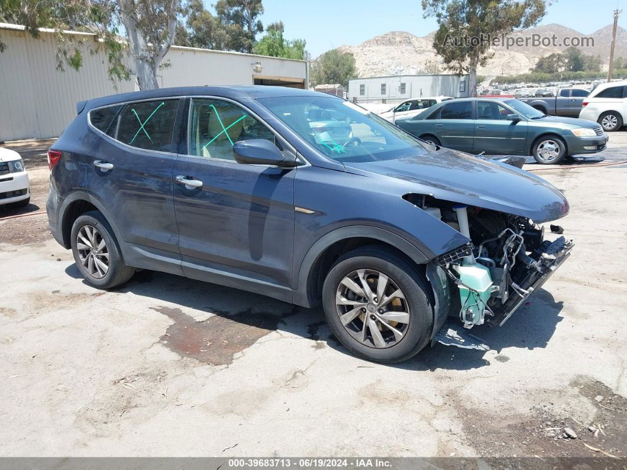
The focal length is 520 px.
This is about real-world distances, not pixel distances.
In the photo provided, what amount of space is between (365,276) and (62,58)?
2312 centimetres

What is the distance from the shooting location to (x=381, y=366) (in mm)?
3555

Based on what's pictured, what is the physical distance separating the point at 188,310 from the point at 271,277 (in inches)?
44.2

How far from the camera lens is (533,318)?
13.7ft

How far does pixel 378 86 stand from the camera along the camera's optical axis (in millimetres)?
46375

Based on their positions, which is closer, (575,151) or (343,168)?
(343,168)

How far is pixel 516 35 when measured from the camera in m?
43.8

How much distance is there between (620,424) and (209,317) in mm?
3047

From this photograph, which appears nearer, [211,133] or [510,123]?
[211,133]

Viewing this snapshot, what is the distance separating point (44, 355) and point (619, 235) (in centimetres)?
616

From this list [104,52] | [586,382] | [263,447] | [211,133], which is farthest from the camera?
[104,52]

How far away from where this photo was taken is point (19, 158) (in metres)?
8.27

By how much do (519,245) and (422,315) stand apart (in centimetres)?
90

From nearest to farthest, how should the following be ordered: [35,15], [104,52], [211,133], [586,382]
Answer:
1. [586,382]
2. [211,133]
3. [35,15]
4. [104,52]

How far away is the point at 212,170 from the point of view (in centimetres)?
405

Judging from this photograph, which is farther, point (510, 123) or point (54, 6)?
point (54, 6)

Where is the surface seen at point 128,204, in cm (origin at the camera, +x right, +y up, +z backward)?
(-162, 26, -455)

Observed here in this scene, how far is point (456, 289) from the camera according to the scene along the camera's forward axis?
3.44 m

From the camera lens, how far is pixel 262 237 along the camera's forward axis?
12.6 ft

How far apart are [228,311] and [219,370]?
1014 mm

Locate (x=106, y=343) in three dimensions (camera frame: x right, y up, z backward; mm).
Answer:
(-1595, -836, -4023)

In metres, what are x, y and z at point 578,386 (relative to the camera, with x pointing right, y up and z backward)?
(1.65, -0.94, -3.24)

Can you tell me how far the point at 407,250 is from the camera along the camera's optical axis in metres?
3.24
